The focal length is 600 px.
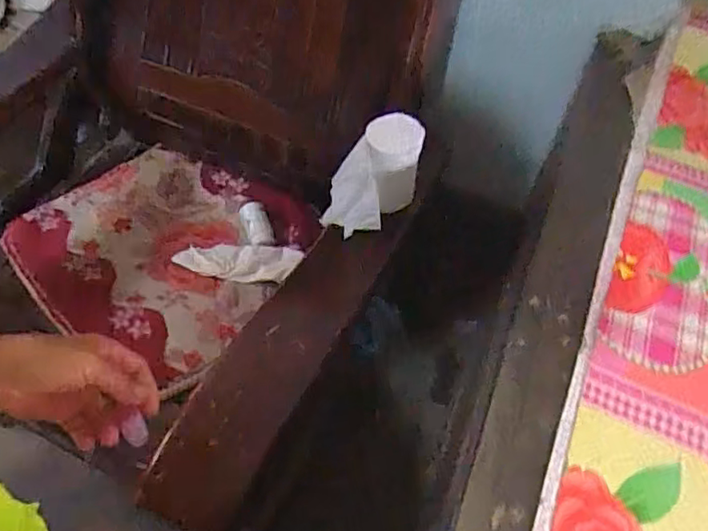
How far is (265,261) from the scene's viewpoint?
3.537ft

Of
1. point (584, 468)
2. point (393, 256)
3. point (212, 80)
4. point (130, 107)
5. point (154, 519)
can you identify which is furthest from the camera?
point (130, 107)

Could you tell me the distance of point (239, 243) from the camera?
3.656ft

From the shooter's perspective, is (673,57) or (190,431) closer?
(190,431)

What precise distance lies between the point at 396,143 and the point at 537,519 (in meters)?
0.47

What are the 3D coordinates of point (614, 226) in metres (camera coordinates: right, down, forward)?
(0.303, -0.046, 0.702)

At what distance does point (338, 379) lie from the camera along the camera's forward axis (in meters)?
0.68

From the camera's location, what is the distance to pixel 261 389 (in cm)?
66.6

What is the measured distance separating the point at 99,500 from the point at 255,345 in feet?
0.72

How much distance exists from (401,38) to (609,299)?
542 millimetres

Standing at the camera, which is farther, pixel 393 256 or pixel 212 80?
pixel 212 80

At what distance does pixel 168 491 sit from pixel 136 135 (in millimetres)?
828

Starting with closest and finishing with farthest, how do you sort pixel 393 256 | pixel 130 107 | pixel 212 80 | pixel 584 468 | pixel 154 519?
pixel 584 468
pixel 154 519
pixel 393 256
pixel 212 80
pixel 130 107

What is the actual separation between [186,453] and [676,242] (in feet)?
1.93

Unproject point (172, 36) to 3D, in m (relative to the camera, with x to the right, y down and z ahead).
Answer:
(-0.282, -0.356, 0.935)

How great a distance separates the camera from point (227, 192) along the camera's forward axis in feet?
3.91

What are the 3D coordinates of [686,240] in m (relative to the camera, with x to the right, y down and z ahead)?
(0.380, -0.028, 0.690)

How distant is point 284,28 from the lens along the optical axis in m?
0.89

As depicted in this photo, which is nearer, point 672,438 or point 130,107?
point 672,438

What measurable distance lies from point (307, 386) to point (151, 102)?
73.5cm

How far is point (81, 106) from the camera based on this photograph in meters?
1.22

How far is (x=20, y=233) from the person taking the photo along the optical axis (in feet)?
3.61

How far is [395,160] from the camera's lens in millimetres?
792
